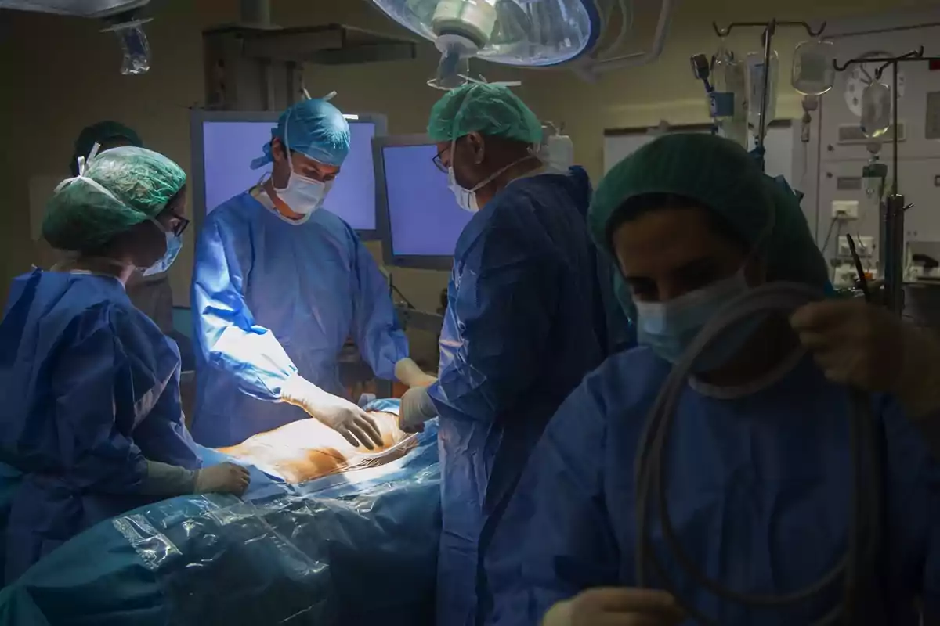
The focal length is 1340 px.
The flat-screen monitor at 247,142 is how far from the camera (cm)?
315.6cm

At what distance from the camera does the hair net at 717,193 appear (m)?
1.754m

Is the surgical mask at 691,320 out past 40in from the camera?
yes

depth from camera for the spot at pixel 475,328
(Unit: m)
2.342m

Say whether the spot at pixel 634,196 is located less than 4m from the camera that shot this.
yes

